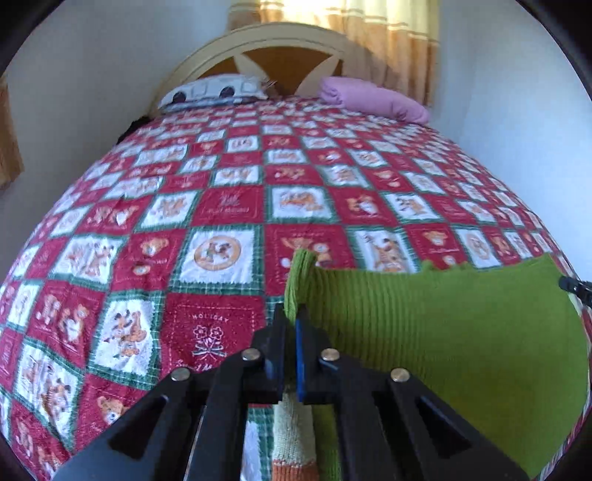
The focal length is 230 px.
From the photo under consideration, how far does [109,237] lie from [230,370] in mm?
310

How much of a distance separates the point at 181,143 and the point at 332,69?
1181 millimetres

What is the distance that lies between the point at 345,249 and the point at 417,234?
0.401ft

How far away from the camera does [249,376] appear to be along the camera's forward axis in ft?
0.227

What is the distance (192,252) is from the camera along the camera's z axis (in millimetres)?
232

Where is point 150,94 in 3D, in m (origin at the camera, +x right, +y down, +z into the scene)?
(-0.955, -1.089, 1.057)

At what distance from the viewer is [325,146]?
1.630 feet

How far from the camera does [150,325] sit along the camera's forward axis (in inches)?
6.77

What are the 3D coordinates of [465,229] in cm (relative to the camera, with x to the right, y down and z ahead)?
(29.6, -3.9, 29.4)

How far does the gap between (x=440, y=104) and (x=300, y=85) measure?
1.196 meters

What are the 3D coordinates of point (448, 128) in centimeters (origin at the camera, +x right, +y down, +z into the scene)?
(140.3, -109.4, 140.3)

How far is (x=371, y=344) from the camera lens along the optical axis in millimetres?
125

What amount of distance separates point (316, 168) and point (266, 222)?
195 millimetres

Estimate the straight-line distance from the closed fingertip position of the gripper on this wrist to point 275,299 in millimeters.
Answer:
67

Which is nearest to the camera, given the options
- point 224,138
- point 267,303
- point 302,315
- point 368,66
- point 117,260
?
point 302,315

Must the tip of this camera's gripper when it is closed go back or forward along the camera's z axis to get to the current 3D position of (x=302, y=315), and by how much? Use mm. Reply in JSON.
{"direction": "back", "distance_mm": 22}

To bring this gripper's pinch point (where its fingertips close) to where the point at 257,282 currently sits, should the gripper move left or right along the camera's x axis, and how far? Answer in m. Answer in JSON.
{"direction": "left", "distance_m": 0.029}

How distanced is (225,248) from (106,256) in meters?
0.173

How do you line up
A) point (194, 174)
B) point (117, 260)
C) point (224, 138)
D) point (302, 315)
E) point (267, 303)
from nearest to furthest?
point (302, 315), point (267, 303), point (117, 260), point (194, 174), point (224, 138)

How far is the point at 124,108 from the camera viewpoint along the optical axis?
1068 millimetres

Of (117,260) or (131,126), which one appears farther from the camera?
(131,126)

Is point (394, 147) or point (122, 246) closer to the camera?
point (122, 246)

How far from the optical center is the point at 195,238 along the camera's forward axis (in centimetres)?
24.7

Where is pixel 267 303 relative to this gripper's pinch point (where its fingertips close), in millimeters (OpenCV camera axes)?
(-19, 9, 63)

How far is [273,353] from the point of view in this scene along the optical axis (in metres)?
0.078

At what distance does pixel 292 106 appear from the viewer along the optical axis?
0.877m

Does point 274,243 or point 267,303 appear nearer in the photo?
point 267,303
